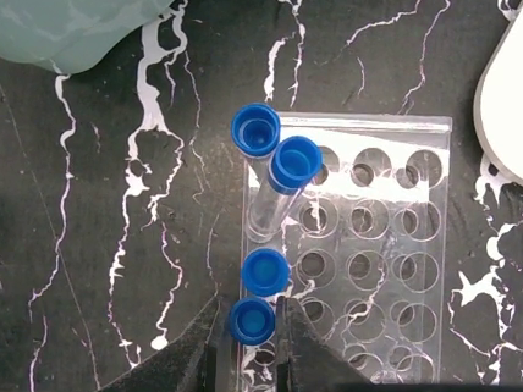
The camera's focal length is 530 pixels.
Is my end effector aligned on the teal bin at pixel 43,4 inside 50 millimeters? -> No
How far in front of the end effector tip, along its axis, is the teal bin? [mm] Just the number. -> 67
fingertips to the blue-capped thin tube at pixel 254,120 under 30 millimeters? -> No
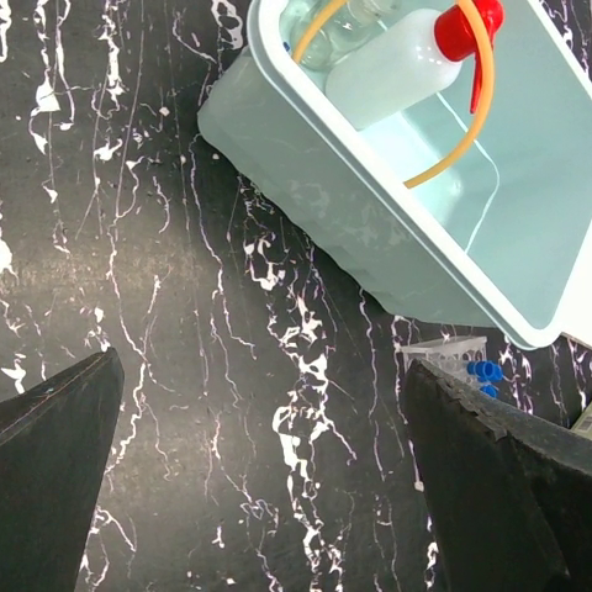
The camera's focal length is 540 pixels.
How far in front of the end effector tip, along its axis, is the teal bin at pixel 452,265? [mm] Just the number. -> 144
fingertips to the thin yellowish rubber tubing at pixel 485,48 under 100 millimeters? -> No
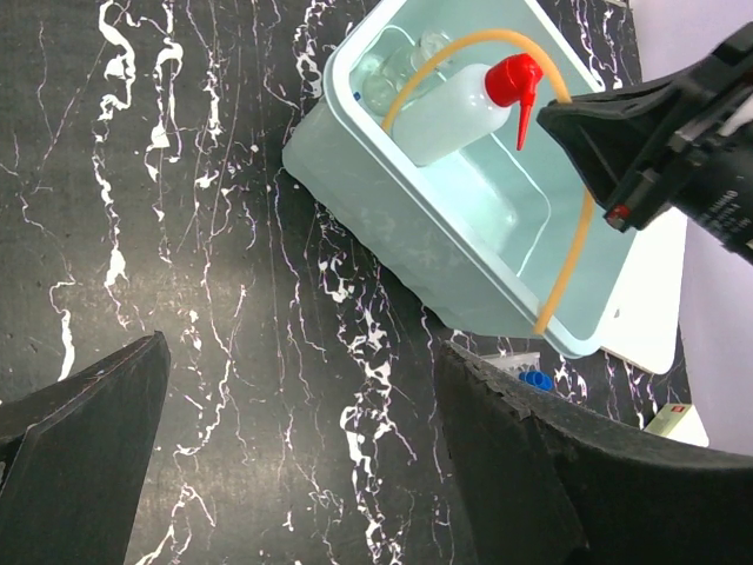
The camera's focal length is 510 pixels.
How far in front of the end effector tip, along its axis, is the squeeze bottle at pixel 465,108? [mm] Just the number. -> 302
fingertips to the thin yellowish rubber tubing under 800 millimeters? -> Yes
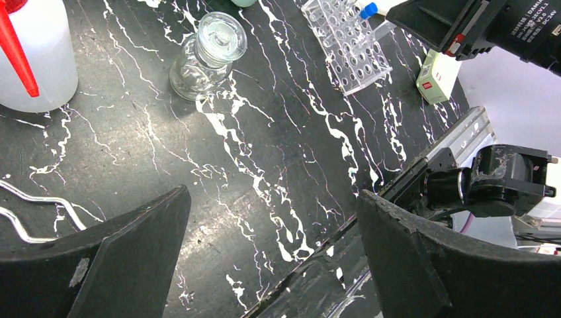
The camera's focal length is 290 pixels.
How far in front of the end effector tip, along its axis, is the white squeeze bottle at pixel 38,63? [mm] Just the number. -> 57
